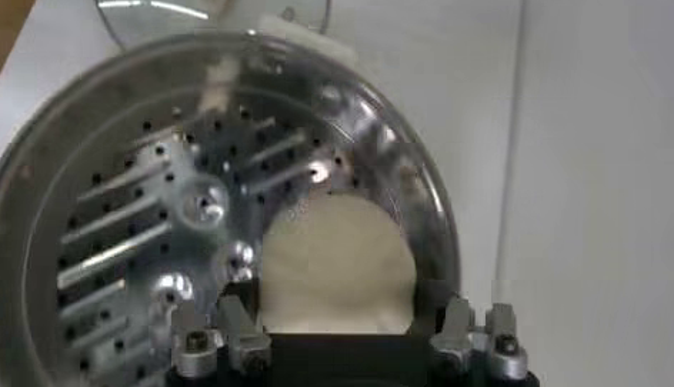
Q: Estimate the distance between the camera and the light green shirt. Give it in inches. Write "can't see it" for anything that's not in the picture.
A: can't see it
Q: depth of point 229,182
Give it in inches.
A: 14.3 inches
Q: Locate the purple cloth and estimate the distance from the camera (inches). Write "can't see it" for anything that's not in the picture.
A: can't see it
Q: How far away does point 214,37 sit from the point where this was shot (inches)?
A: 12.3 inches
